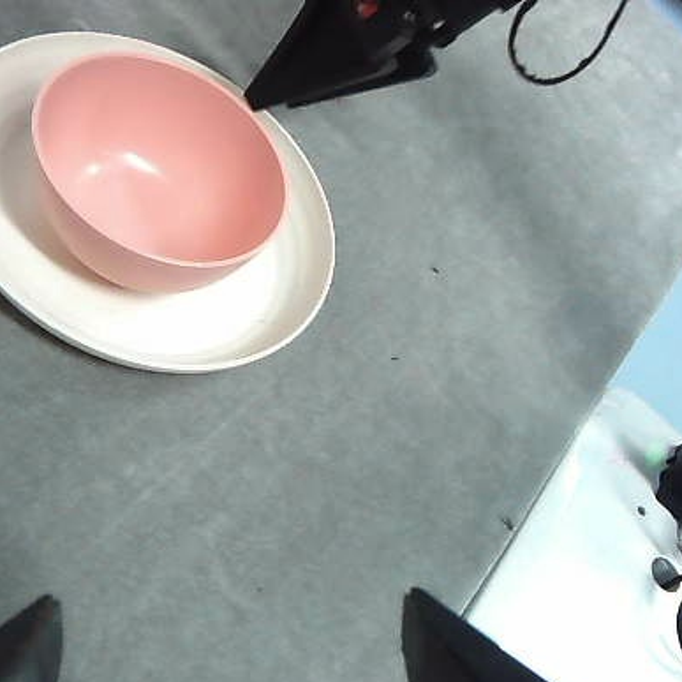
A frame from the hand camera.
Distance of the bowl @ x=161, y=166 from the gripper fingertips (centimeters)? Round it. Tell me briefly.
About 34 centimeters from the bowl @ x=161, y=166.
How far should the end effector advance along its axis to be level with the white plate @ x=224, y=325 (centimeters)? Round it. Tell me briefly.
Looks like 28 centimeters.
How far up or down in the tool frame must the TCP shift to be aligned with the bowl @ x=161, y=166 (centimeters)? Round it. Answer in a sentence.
It's 5 centimeters up in the gripper's frame.
